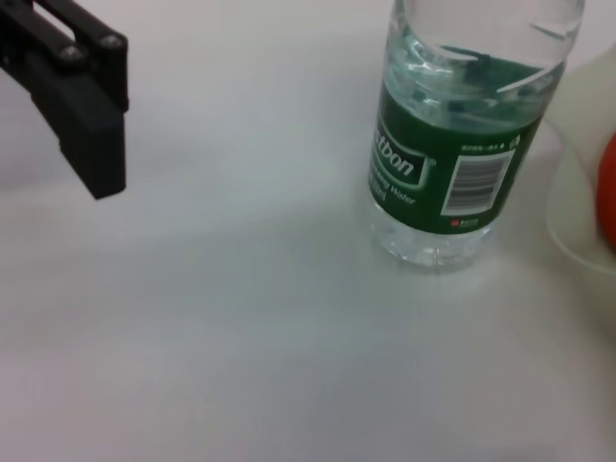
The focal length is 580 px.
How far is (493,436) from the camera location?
0.672ft

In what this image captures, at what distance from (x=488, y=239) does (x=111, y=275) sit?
0.551 feet

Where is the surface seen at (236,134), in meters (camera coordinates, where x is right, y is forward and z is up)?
(-0.042, 0.313, 0.053)

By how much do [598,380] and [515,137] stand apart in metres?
0.101

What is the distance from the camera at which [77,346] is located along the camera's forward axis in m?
0.220

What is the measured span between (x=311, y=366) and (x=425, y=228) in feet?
0.225

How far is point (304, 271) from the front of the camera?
25.0 cm

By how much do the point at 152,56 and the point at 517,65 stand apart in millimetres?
246

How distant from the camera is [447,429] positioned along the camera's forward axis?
0.673ft

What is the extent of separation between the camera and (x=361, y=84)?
0.346 meters

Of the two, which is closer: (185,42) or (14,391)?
(14,391)

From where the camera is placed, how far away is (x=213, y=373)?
0.215 metres

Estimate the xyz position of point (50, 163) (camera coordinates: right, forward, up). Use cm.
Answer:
(-13.1, 29.2, 3.4)

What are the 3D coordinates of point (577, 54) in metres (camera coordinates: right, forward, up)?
(0.164, 0.367, 0.111)

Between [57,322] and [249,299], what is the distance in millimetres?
74

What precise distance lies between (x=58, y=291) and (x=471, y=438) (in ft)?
0.555

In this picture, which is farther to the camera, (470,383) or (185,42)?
(185,42)

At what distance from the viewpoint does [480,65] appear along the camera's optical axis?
176 mm

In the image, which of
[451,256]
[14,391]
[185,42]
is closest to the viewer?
[14,391]

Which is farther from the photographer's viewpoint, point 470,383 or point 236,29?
point 236,29

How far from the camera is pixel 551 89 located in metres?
0.187

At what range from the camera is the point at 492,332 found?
0.768ft

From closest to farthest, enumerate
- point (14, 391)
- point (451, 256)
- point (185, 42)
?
point (14, 391) → point (451, 256) → point (185, 42)
